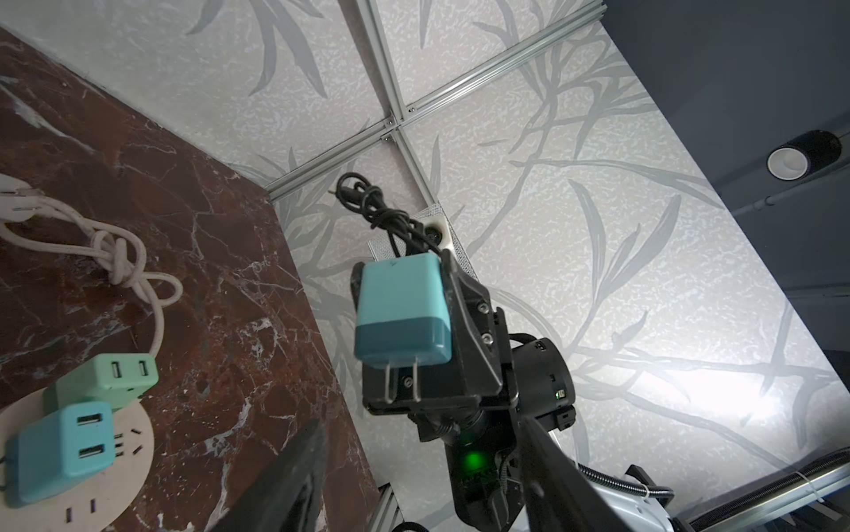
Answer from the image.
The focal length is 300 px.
- Right or left: which way to slide the gripper toward the light green plug?
= left
- How far ahead of your fingertips is the light green plug, counting only the way the gripper faces (m)? Number only.
= 0.094
